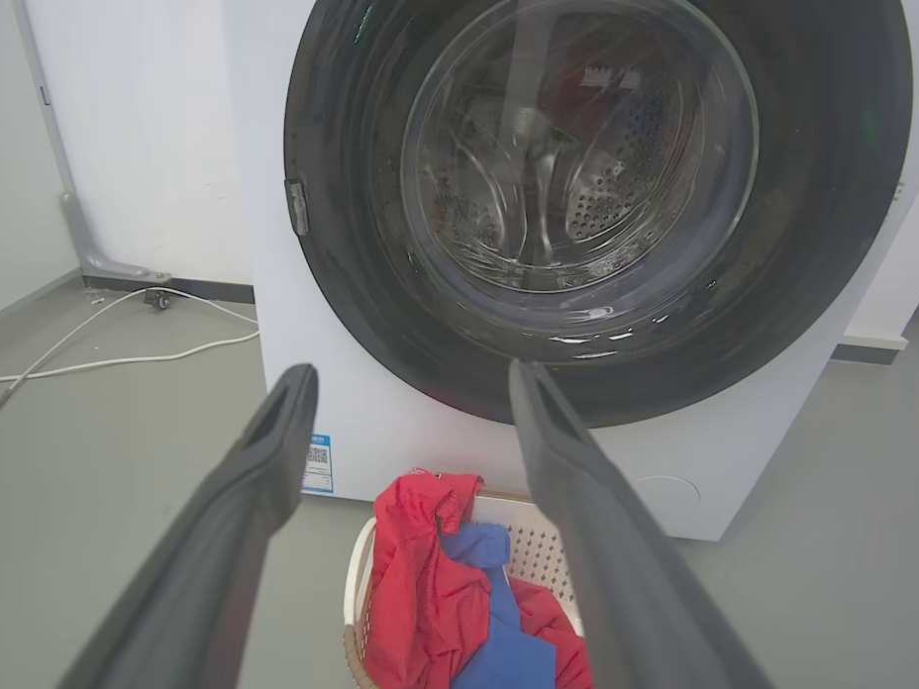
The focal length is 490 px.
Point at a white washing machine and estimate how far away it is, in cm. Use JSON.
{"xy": [569, 184], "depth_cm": 48.1}
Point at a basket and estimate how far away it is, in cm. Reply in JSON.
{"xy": [539, 565], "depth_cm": 57.6}
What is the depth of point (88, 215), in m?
1.13
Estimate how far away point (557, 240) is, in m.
0.51
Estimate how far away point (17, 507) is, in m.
0.67
